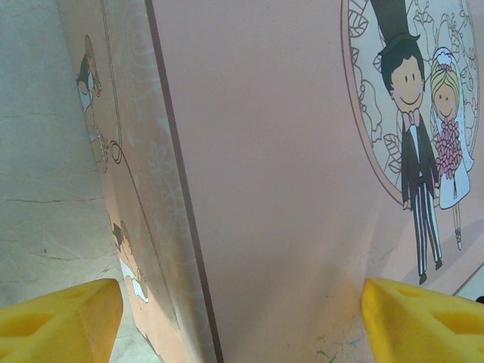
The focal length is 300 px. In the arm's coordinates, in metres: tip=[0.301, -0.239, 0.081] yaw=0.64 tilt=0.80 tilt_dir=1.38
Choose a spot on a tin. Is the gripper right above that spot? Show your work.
Tin: pixel (265, 151)
Spot straight below the gripper: (240, 294)
Error right in the image ≈ -0.010 m (measured parallel to the ground, though from here the point appears right of the landing spot)
Error up in the image ≈ 0.041 m
Image right, in the arm's axes = (cos(yaw), sin(yaw)) = (cos(0.64), sin(0.64)) = (0.802, 0.597)
Image up, in the arm's axes = (-sin(yaw), cos(yaw)) = (-0.597, 0.802)
Move = error right · image right + error up · image up = -0.010 · (0.802, 0.597) + 0.041 · (-0.597, 0.802) = (-0.032, 0.027) m
Target = tip + move = (0.301, -0.239) + (-0.032, 0.027) = (0.269, -0.212) m
Distance to move = √((-0.032)² + 0.027²) = 0.042 m
Lined up (within 0.02 m)? 0.042 ≥ 0.02, so no
